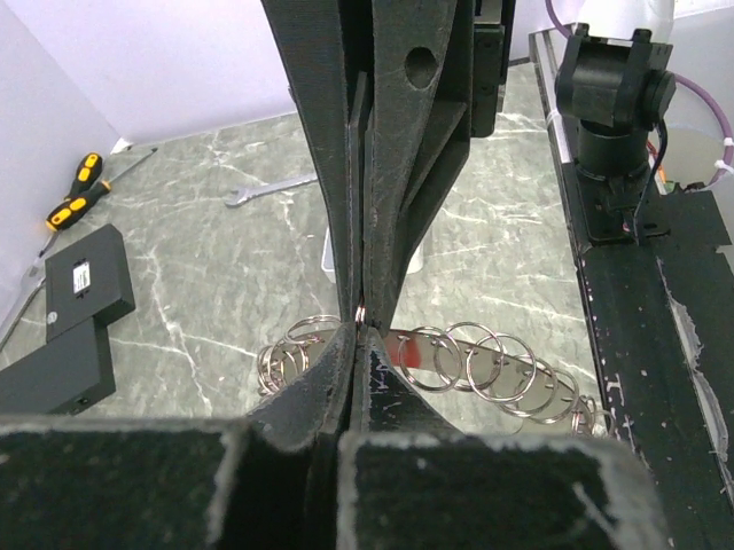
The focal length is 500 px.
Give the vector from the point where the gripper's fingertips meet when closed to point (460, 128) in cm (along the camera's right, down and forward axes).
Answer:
(3.4, -6.8, 1.9)

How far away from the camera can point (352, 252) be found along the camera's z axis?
0.145 m

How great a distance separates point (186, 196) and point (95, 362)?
0.897 feet

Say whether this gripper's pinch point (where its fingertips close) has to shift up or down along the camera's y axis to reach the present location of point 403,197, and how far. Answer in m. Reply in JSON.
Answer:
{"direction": "up", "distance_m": 0.041}

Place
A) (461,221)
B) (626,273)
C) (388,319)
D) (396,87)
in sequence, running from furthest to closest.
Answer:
(461,221)
(626,273)
(388,319)
(396,87)

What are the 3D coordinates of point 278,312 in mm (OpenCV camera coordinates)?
(-94, 39, 528)

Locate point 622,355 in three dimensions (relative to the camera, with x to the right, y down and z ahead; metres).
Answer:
(0.204, 0.064, 0.387)

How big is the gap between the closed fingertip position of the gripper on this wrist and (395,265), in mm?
24

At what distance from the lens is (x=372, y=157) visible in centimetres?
13.3

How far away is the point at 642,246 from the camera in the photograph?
0.435 metres

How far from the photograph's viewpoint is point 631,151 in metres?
0.448

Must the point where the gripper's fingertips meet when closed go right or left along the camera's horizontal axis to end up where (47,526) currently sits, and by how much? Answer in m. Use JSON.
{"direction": "left", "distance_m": 0.018}

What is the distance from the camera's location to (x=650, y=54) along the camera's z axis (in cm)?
36.7

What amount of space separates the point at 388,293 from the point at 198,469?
0.119 meters

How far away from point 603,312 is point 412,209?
0.316 m

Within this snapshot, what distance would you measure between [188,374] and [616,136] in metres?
0.474

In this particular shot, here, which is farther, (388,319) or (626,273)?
(626,273)

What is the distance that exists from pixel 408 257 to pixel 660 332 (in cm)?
31.9

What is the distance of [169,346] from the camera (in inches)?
21.47

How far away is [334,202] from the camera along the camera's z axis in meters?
0.141

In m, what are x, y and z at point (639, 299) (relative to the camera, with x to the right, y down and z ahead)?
(0.230, 0.021, 0.409)

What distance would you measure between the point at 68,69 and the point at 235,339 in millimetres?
588

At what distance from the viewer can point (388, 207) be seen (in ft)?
0.449

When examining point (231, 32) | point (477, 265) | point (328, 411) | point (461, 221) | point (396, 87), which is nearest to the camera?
point (328, 411)

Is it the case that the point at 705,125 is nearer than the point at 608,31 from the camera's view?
No

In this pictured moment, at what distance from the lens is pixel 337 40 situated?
0.120 meters

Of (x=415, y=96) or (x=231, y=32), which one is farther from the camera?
(x=231, y=32)
